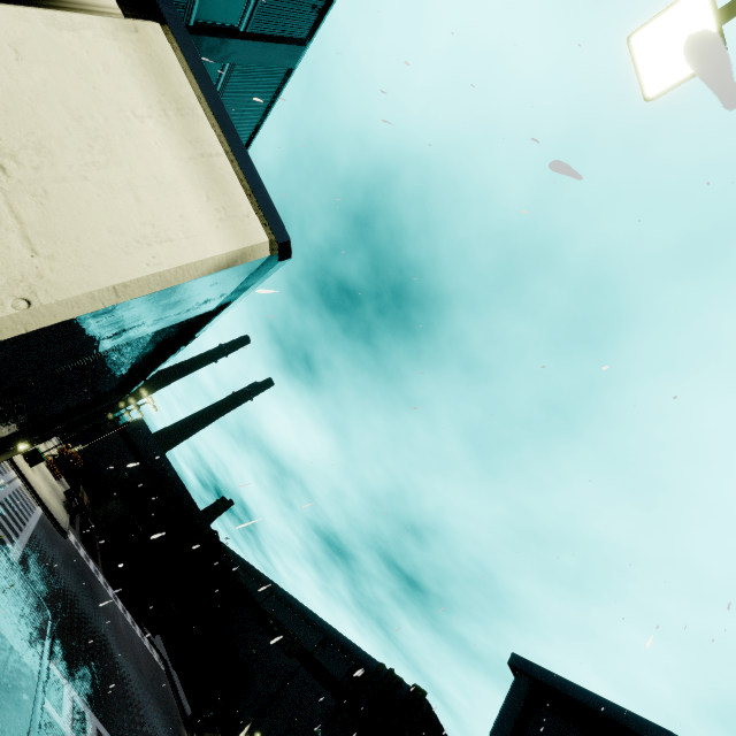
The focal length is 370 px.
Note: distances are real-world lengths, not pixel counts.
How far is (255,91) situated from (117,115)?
52.6 ft

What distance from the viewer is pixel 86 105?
1255 mm

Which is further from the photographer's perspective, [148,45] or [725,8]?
[725,8]

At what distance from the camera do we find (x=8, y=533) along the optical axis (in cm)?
1686

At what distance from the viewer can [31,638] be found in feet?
38.6

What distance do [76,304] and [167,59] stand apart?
1054mm

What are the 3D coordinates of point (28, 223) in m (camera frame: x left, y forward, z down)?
(1.03, 1.12, -0.44)

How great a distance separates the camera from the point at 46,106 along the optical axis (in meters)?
1.19

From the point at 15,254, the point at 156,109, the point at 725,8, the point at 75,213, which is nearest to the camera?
the point at 15,254

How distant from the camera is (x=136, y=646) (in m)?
26.9

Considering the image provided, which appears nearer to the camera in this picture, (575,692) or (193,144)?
(193,144)

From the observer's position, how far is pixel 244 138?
16453 millimetres

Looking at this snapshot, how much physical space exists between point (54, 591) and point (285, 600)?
23884 mm

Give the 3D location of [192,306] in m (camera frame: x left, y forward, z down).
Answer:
(0.93, 1.95, -0.33)

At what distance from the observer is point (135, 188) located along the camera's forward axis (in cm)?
131

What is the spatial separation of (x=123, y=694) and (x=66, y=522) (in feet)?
56.5

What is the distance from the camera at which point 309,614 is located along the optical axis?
3362cm

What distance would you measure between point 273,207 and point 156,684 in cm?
3601

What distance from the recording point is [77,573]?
79.6ft

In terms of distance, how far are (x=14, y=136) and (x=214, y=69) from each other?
14.7 m

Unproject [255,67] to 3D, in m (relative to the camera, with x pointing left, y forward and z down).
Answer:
(3.85, 12.62, -10.32)

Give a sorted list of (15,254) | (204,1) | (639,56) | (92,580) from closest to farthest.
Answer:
1. (15,254)
2. (639,56)
3. (204,1)
4. (92,580)
